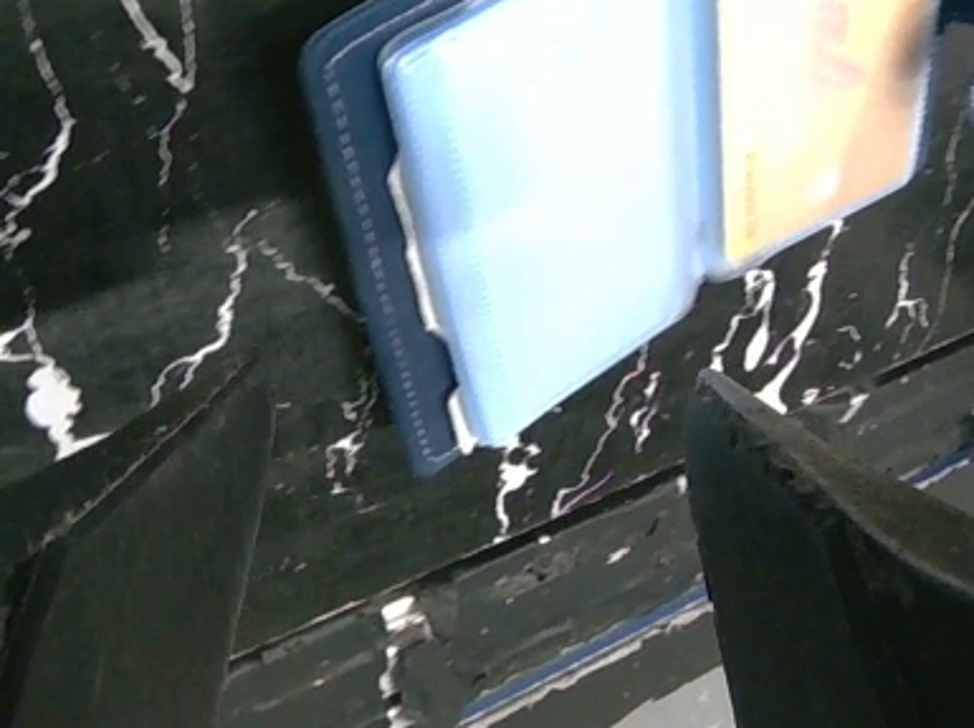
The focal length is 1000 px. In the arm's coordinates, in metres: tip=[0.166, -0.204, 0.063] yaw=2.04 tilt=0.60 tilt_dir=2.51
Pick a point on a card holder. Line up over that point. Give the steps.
Card holder: pixel (585, 120)
Where the gripper would land: (380, 271)
Error right in the picture ≈ 0.044 m
Error up in the picture ≈ 0.016 m
Picture right, in the arm's axes = (cos(yaw), sin(yaw)) = (cos(2.04), sin(2.04)) = (-0.452, 0.892)
Picture up, in the arm's axes = (-sin(yaw), cos(yaw)) = (-0.892, -0.452)
Move = error right × picture right + error up × picture up = 0.044 × (-0.452, 0.892) + 0.016 × (-0.892, -0.452) = (-0.034, 0.032) m
Target = tip + move = (0.166, -0.204) + (-0.034, 0.032) = (0.132, -0.172) m
Length of the move = √((-0.034)² + 0.032²) = 0.047 m
Lined up to begin with (within 0.02 m)? 0.047 ≥ 0.02, so no
